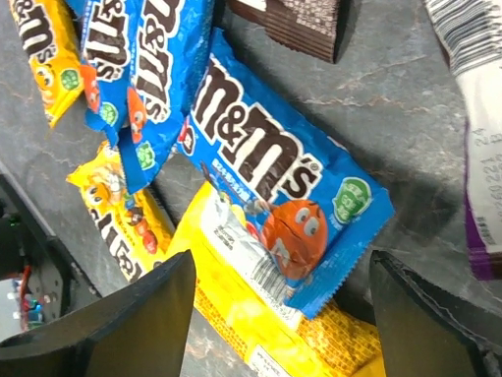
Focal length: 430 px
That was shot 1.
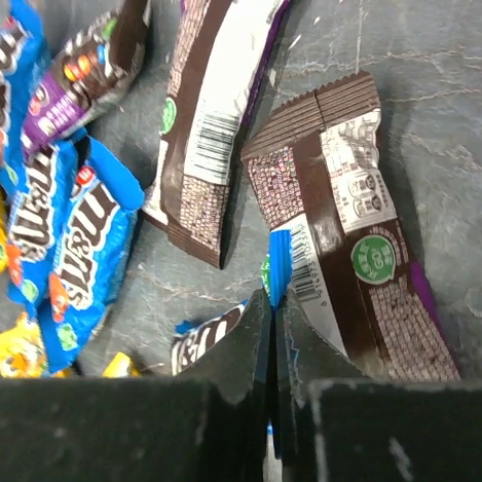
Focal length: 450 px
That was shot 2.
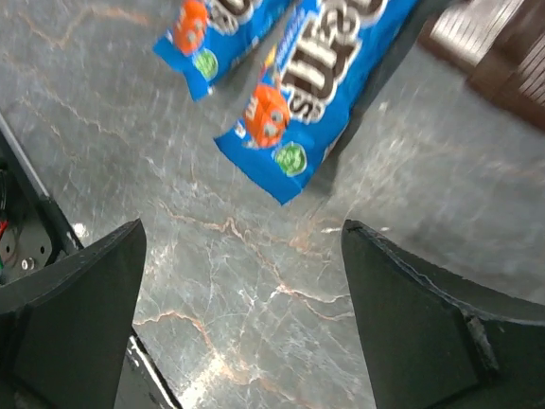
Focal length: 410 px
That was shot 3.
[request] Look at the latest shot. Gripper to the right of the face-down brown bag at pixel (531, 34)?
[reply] No.
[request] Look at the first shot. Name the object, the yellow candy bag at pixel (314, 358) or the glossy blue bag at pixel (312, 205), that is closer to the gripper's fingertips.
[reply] The glossy blue bag.
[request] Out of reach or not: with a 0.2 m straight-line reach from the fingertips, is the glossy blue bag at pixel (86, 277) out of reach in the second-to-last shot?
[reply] No.
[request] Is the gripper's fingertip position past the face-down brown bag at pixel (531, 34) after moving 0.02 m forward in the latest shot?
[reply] No.
